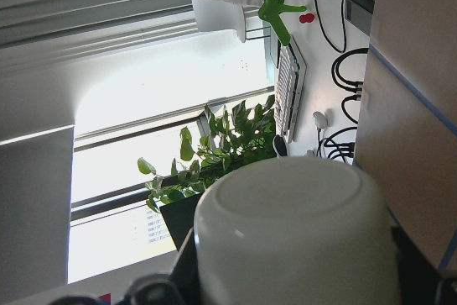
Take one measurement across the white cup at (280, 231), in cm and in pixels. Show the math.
True size ≈ 5.7 cm
Edges: (194, 231), (390, 231)
Size in pixels = 390 − 194 = 196 px
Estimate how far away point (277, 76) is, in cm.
127.2
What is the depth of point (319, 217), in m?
0.102
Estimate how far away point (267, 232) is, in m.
0.099
